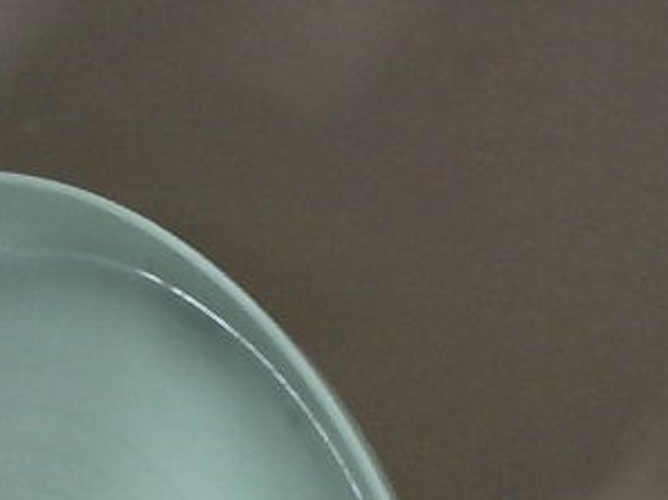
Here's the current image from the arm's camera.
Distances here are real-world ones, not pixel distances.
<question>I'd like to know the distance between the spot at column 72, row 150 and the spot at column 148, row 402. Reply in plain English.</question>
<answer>Around 0.056 m, point to point.</answer>
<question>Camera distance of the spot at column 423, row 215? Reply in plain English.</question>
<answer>0.195 m.</answer>
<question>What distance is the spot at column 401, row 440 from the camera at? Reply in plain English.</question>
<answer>It's 0.195 m away.</answer>
